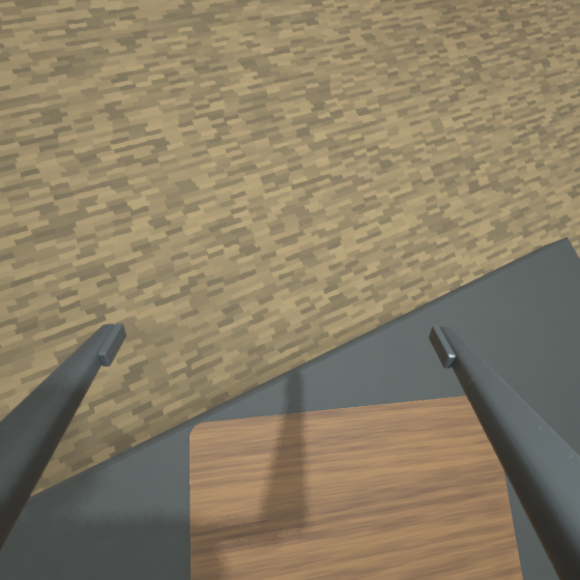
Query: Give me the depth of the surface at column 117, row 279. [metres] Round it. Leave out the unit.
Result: 1.03
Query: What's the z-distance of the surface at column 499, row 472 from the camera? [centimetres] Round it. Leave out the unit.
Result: 30
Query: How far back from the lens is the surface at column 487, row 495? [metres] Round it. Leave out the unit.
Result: 0.29
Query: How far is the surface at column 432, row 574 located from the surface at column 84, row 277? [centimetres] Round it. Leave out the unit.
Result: 104
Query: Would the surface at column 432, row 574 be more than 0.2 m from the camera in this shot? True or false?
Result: True.
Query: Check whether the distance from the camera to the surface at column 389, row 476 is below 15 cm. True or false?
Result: False.
